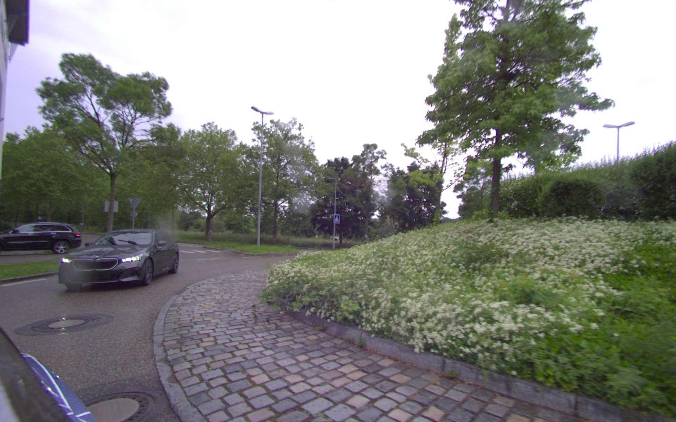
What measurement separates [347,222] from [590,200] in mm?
31153

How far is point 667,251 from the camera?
17.0ft

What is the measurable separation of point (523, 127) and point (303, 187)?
28179 mm

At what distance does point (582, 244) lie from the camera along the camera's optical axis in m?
5.39

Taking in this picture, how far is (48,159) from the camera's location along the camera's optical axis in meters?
41.1

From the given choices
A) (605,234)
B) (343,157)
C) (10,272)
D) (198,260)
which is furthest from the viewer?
(343,157)

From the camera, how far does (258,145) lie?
106ft

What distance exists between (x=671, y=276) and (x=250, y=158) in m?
31.7

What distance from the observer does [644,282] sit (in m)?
4.23

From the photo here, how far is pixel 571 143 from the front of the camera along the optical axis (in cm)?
727

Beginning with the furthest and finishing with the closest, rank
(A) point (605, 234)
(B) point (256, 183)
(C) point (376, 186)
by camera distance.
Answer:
(B) point (256, 183) → (C) point (376, 186) → (A) point (605, 234)

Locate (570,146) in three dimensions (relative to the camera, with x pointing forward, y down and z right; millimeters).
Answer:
(7452, -1308, 5034)

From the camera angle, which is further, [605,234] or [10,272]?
[10,272]

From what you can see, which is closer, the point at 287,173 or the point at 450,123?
the point at 450,123

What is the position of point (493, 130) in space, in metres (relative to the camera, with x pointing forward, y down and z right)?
(7.12, -1.56, 3.25)

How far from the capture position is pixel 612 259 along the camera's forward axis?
4770mm

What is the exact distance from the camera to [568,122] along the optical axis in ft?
23.0

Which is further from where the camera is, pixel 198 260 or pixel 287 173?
pixel 287 173

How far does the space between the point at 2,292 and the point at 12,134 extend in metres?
47.3

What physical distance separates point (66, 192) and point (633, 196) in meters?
61.6

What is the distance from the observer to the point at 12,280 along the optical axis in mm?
9686

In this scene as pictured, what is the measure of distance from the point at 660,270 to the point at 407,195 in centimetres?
2868

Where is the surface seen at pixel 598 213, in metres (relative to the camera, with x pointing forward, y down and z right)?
(7.70, 0.08, 5.82)
